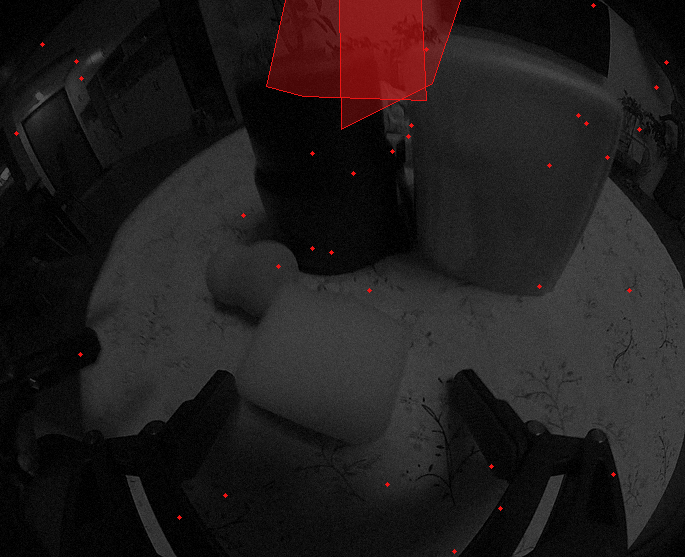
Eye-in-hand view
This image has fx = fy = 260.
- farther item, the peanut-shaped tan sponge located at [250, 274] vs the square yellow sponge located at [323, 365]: the peanut-shaped tan sponge
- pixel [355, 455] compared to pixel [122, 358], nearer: pixel [355, 455]
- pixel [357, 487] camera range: 3.6 in
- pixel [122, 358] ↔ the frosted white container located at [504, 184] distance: 10.0 in
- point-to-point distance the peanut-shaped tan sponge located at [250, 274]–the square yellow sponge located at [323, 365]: 2.2 in
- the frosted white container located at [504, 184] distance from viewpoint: 3.4 in
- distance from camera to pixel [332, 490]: 3.6 in
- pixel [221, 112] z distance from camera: 69.9 in
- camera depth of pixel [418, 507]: 3.2 in
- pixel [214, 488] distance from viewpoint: 3.7 in
